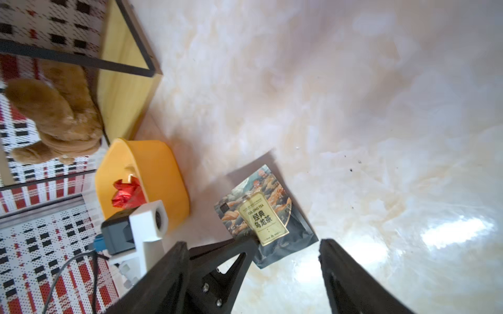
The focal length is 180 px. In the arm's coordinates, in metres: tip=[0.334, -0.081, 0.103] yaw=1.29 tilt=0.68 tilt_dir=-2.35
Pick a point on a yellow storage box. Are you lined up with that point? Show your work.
Yellow storage box: at (163, 163)
Where the gripper would land if lowered straight down: (309, 198)
Offset right in the picture: about -0.210 m
Offset up in the picture: about 0.011 m
Picture right, in the arm's axes = (cos(yaw), sin(yaw)) = (cos(1.29), sin(1.29)) = (0.277, 0.961)
Picture up, in the arm's axes = (-sin(yaw), cos(yaw)) = (-0.961, 0.277)
Move = offset right * picture right + offset up * picture up = -0.210 * (0.277, 0.961) + 0.011 * (-0.961, 0.277) = (-0.069, -0.199) m
Goal = tip + move = (0.334, -0.081) + (-0.069, -0.199) = (0.265, -0.280) m
Distance to move = sqrt((-0.069)^2 + (-0.199)^2) = 0.211 m
Lined up (within 0.02 m)? 0.211 >= 0.02, so no
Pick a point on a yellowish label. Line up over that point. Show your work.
Yellowish label: at (261, 211)
Where the gripper would land if lowered straight down: (309, 198)
Offset right in the picture: about -0.051 m
Offset up in the picture: about -0.024 m
Picture right, in the arm's axes = (cos(yaw), sin(yaw)) = (cos(1.29), sin(1.29)) = (0.277, 0.961)
Picture up, in the arm's axes = (-sin(yaw), cos(yaw)) = (-0.961, 0.277)
Move = offset right * picture right + offset up * picture up = -0.051 * (0.277, 0.961) + (-0.024) * (-0.961, 0.277) = (0.009, -0.056) m
Goal = tip + move = (0.334, -0.081) + (0.009, -0.056) = (0.343, -0.137) m
Distance to move = sqrt(0.009^2 + (-0.056)^2) = 0.057 m
Already lined up (within 0.02 m)? 0.057 >= 0.02, so no
